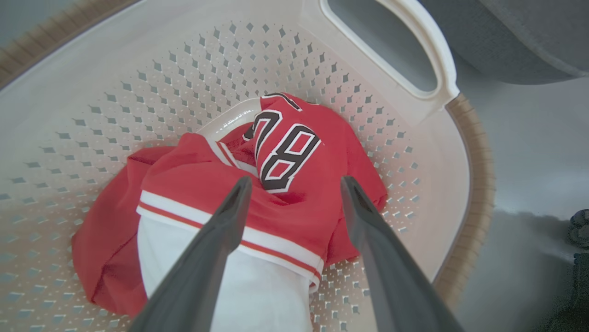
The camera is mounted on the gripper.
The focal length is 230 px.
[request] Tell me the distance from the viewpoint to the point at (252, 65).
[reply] Its depth is about 21.3 cm.
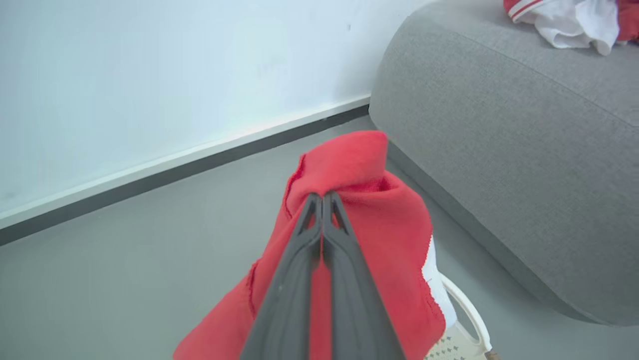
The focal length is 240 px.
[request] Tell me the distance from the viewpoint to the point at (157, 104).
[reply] Its depth is about 40.1 cm.
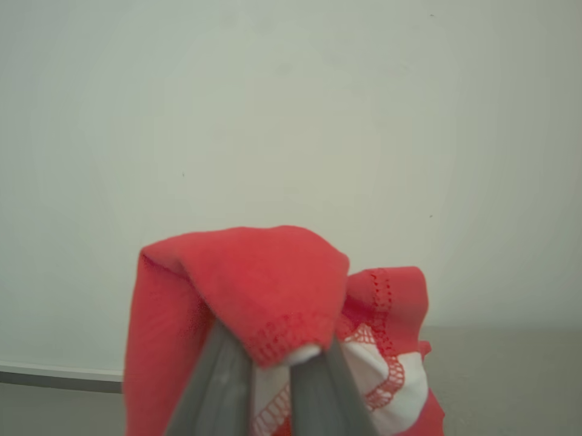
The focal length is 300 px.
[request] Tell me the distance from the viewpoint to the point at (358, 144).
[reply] Its depth is about 62.2 cm.
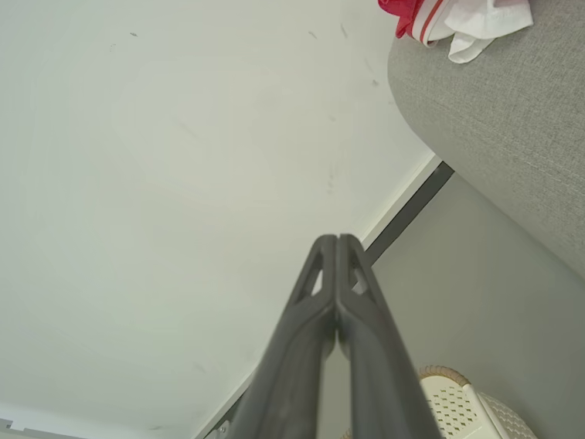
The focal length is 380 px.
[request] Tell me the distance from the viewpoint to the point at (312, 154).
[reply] Its depth is about 67.3 cm.
